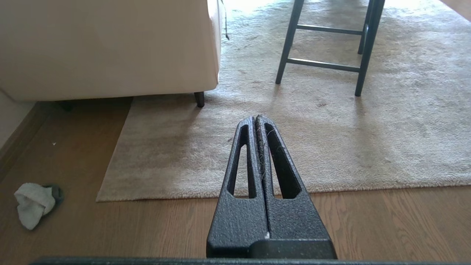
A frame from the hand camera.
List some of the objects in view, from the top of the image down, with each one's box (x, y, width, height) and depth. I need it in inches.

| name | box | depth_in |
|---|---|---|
| beige rug | [97, 0, 374, 201] | 37.7 |
| black metal stool | [275, 0, 110, 96] | 41.3 |
| beige sofa | [0, 0, 222, 107] | 31.2 |
| white sock | [14, 183, 41, 47] | 30.5 |

